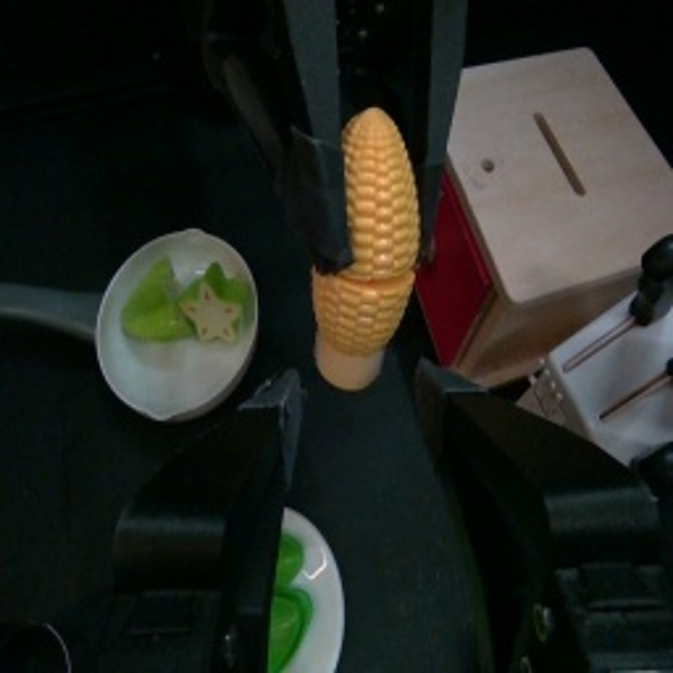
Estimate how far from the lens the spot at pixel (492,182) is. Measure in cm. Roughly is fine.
The spot at pixel (492,182) sits about 26 centimetres away.

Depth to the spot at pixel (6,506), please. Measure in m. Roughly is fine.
Looks like 0.26 metres.

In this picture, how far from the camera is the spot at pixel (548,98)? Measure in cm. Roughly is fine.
It's 29 centimetres away.

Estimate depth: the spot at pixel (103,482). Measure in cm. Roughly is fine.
The camera is 27 centimetres from the spot at pixel (103,482).

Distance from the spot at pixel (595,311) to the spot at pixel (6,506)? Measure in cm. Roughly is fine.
They're about 39 centimetres apart.

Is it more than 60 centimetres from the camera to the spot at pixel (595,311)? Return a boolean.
false

